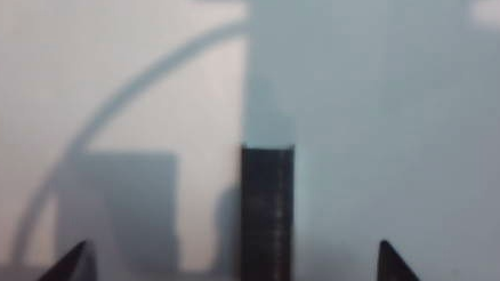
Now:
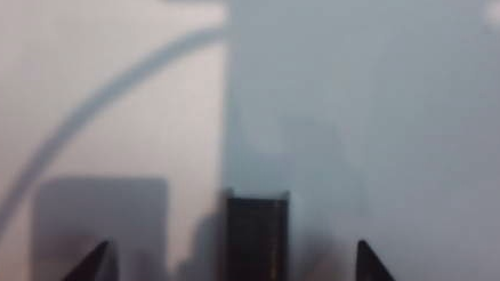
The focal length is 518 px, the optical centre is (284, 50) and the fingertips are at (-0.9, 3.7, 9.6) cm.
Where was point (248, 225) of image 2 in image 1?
[259, 171]
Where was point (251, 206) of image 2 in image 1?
[261, 154]
